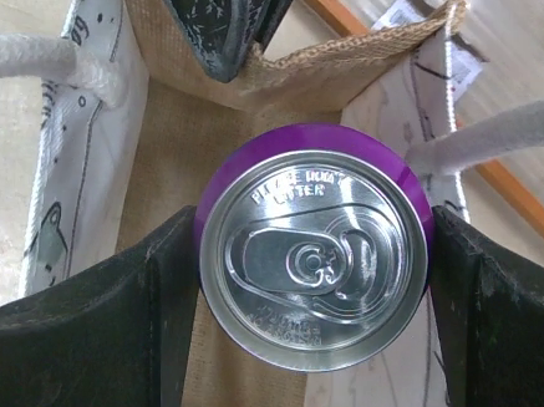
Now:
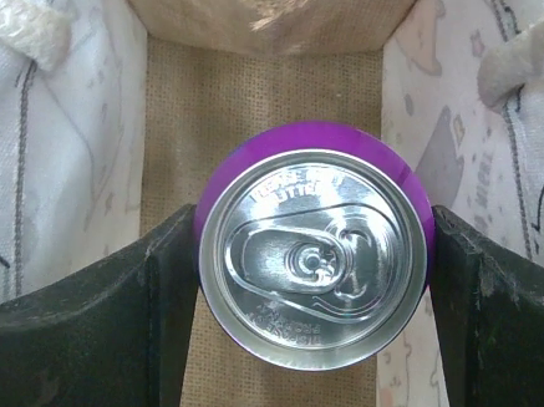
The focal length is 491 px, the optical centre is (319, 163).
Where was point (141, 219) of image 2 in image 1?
[119, 230]
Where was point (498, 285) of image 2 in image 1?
on the gripper
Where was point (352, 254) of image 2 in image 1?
moved
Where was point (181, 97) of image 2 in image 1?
[168, 129]
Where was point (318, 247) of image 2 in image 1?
moved
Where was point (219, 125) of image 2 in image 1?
[199, 156]
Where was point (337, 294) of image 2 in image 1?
moved
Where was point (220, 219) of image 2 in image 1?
moved
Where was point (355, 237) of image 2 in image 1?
moved
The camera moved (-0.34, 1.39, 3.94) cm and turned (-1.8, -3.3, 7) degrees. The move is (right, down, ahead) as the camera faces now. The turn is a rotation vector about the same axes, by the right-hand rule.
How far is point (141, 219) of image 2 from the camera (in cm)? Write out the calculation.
Match in image 1: (119, 230)
Lens distortion: small
Without the rotation = (119, 230) rotated by (1.8, 3.3, -7) degrees = (160, 235)
Disparity in x = 160 − 141 = 19 px
Pixels from centre = 160 − 319 = -159 px
Depth = (focal length × move right − pixels from centre × move ahead) ÷ disparity = (491 × (-0.34) − (-159) × 3.94) ÷ 19 = (-166.94 − (-626.46)) ÷ 19 = 459.52 ÷ 19 = 24.2 cm
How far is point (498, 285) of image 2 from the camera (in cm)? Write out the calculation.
Match in image 1: it moves with the camera, so can't triangulate
Depth ≈ 8.8 cm
